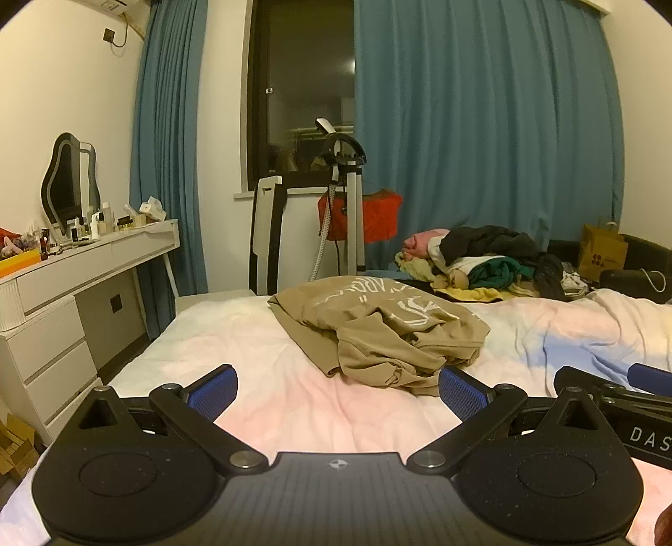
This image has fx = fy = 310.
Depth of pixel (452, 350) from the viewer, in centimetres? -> ~42.4 cm.
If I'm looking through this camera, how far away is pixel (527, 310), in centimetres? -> ~58.2 cm.
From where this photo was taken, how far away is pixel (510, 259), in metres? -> ~1.112 m.
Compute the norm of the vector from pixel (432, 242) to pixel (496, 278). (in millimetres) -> ~319 mm.
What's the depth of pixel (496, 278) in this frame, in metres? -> ~1.126 m.
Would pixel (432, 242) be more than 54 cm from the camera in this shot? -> Yes.
